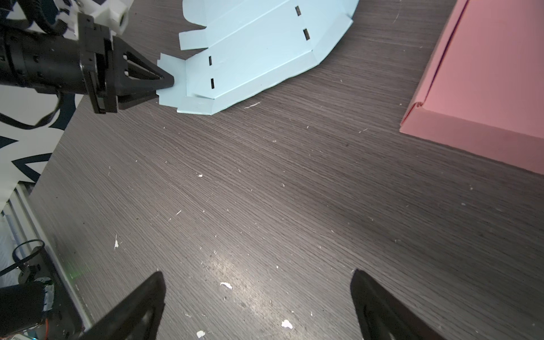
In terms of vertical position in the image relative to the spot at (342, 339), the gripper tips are further up.
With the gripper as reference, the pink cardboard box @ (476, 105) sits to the right.
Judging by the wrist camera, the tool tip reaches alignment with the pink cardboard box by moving up.
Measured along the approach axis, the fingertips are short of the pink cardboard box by 81 millimetres.
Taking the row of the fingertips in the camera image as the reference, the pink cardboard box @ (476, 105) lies above it.
